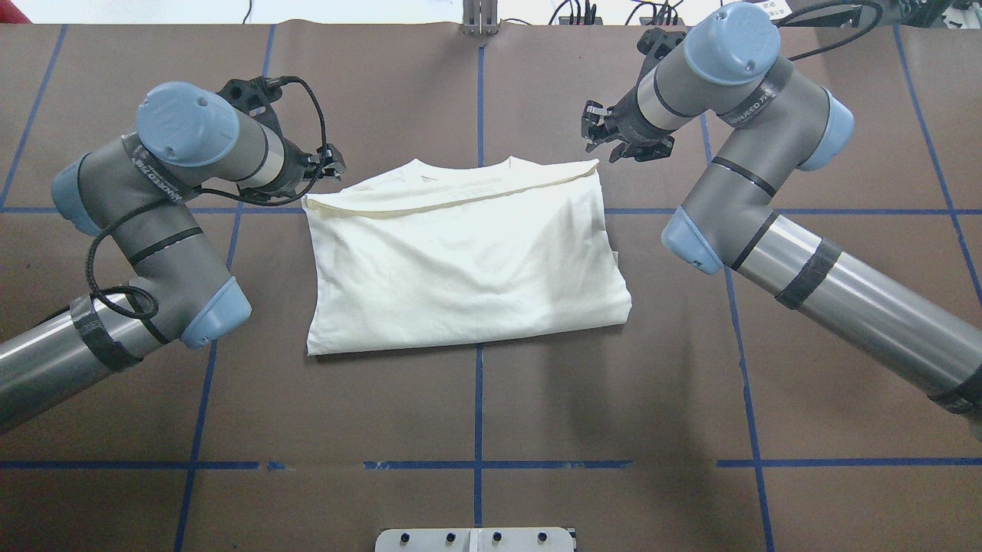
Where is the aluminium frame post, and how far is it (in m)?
(479, 17), 0.991 m
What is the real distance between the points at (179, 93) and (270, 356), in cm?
43.4
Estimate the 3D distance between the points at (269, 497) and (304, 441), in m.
0.083
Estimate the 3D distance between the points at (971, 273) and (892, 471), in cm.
36.3
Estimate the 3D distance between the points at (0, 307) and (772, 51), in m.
1.099
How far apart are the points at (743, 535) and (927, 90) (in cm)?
88.4
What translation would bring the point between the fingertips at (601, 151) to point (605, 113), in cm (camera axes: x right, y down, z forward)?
-1.6, -2.5, -11.0
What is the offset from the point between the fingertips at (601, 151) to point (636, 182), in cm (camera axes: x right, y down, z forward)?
8.2, 2.9, 10.3
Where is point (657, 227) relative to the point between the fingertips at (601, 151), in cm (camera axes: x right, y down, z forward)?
10.7, 11.0, 7.0
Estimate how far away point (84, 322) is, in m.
0.505
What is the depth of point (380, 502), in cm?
73.7
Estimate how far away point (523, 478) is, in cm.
75.4
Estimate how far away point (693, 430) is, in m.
0.779
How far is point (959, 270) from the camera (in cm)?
86.9
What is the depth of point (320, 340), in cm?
79.5
